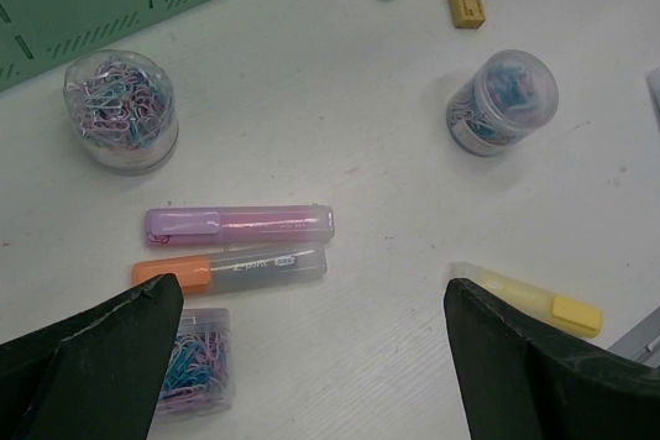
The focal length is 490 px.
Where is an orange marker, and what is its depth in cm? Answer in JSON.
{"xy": [229, 270], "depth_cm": 29.4}
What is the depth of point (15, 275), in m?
0.278
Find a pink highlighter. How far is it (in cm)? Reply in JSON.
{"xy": [240, 225], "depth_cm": 30.1}
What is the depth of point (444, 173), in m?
0.360
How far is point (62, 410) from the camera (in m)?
0.087
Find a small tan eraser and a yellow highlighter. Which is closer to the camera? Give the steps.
Small tan eraser: pixel (467, 5), depth: about 38.2 cm
Yellow highlighter: pixel (534, 300), depth: about 33.9 cm
Comparison: 33.9 < 38.2
Answer: yellow highlighter
